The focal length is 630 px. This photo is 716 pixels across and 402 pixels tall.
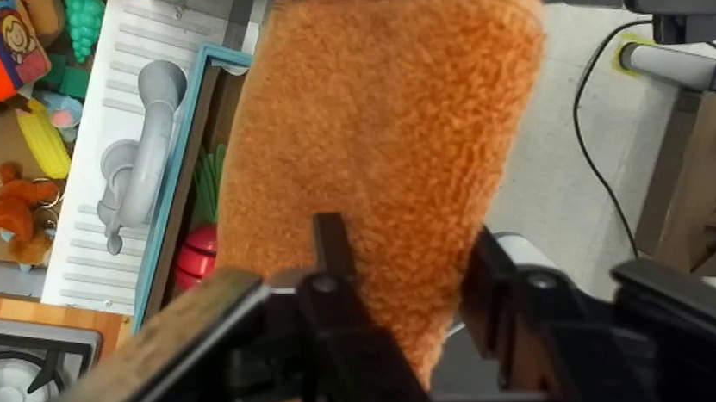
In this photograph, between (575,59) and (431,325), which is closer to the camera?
(431,325)

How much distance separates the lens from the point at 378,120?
0.529 ft

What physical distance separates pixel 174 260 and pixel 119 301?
0.504ft

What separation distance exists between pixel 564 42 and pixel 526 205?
13.63 inches

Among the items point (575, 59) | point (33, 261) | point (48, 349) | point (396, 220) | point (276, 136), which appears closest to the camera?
point (396, 220)

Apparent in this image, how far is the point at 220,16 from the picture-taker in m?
0.54

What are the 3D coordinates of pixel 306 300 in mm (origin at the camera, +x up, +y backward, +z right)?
(-19, -121, -10)

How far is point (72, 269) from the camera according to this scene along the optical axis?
1.925 feet

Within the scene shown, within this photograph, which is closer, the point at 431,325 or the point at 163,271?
the point at 431,325

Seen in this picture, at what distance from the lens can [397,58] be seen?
157 mm

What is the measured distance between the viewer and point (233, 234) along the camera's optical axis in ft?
0.71

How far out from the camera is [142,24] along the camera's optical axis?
0.55 metres

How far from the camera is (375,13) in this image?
16.7 centimetres

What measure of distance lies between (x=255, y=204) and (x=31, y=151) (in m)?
0.50

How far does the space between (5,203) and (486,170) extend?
586 mm

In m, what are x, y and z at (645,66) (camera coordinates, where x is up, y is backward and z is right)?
(0.283, -1.379, 0.600)

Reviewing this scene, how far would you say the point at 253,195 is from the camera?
0.21 m

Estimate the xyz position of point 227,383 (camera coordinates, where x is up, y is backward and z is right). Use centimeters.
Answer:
(-3.4, -11.7, -2.4)

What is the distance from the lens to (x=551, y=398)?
0.10 meters

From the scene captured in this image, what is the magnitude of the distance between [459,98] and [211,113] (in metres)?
0.36

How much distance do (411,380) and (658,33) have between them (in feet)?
1.97

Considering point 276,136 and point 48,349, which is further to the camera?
point 48,349

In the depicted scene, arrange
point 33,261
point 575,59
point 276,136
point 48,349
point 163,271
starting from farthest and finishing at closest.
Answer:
point 575,59
point 33,261
point 48,349
point 163,271
point 276,136
